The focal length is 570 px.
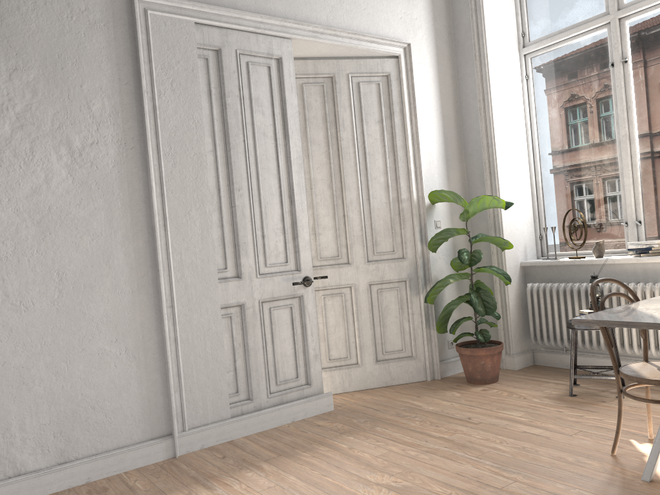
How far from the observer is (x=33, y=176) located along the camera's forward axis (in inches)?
127

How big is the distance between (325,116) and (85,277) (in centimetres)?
239

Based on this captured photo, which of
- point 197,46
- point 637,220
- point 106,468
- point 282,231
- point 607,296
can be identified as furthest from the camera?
point 637,220

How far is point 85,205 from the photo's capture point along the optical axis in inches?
133

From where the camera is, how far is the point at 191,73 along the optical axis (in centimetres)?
381

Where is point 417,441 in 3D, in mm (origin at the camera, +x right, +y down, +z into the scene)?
(531, 1152, 3477)

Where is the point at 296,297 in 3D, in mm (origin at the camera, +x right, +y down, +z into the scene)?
(-252, 335, 4249)

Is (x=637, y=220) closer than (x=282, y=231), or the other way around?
(x=282, y=231)

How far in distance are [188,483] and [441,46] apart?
420 centimetres

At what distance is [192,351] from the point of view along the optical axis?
3.72 meters

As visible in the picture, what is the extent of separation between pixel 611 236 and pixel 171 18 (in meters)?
3.82

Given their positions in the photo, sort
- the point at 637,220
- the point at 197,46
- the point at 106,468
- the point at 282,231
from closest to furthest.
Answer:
the point at 106,468 < the point at 197,46 < the point at 282,231 < the point at 637,220

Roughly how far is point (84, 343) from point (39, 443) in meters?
0.58

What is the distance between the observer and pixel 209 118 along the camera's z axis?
3908 mm

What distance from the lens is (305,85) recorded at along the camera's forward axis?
15.6 ft

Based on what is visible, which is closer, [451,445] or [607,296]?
[607,296]

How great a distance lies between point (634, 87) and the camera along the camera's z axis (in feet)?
14.9

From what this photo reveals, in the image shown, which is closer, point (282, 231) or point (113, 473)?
point (113, 473)

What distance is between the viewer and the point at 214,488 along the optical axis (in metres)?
3.04

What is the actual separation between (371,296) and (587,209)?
202cm

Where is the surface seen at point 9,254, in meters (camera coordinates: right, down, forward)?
(-1.76, 0.01, 3.14)

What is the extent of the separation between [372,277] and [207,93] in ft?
6.60

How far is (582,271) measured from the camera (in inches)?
188
